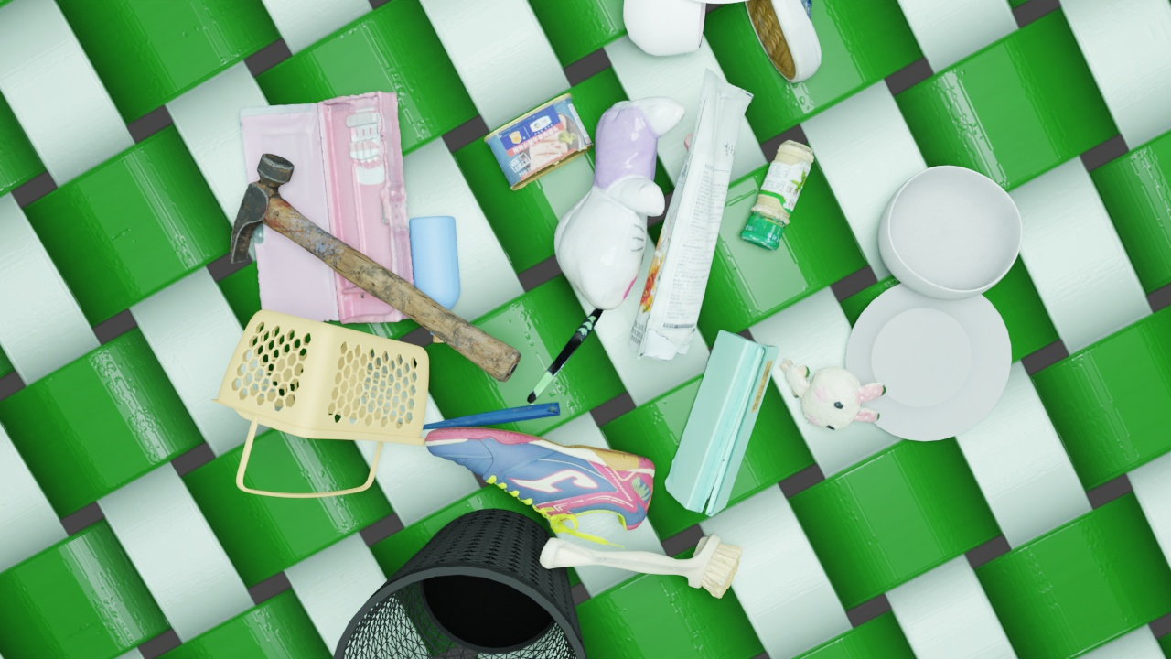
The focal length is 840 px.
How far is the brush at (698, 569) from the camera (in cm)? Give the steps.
Edge pixels: (548, 539), (736, 571)
Physical span parallel to the image plane ~ 18.7 cm
Apparent span = sqrt((736 - 548)**2 + (571 - 539)**2) = 191 px
Depth = focal length * physical span / apparent span = 840 * 18.7 / 191 = 82.2 cm
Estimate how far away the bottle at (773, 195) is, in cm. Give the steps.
Edge pixels: (801, 143), (757, 246)
Physical span parallel to the image plane ~ 11.6 cm
Apparent span = sqrt((801 - 757)**2 + (246 - 143)**2) = 112 px
Depth = focal length * physical span / apparent span = 840 * 11.6 / 112 = 87.0 cm
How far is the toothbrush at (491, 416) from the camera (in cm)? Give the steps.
Edge pixels: (422, 428), (559, 408)
Physical span parallel to the image plane ~ 15.0 cm
Apparent span = sqrt((559 - 422)**2 + (428 - 408)**2) = 138 px
Depth = focal length * physical span / apparent span = 840 * 15.0 / 138 = 91.3 cm
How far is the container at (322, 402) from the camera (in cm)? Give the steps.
Edge pixels: (215, 400), (427, 400)
Physical span parallel to the image plane ~ 20.6 cm
Apparent span = 427 - 215 = 212 px
Depth = focal length * physical span / apparent span = 840 * 20.6 / 212 = 81.6 cm
